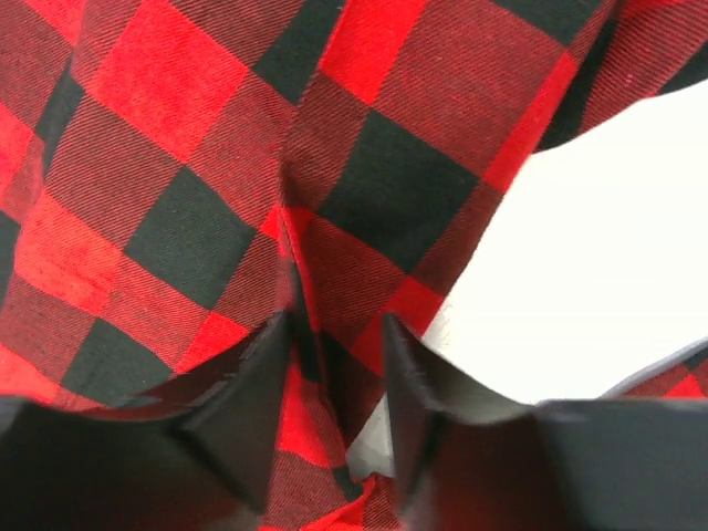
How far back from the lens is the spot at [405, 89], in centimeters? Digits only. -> 13.3
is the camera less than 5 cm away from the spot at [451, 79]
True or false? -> false
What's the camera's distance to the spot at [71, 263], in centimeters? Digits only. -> 17.4
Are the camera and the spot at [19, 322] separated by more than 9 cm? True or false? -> true
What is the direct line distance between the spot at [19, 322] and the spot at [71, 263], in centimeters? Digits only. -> 4.5
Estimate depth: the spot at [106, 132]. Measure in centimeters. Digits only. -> 15.7
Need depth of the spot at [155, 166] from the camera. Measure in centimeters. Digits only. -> 15.9
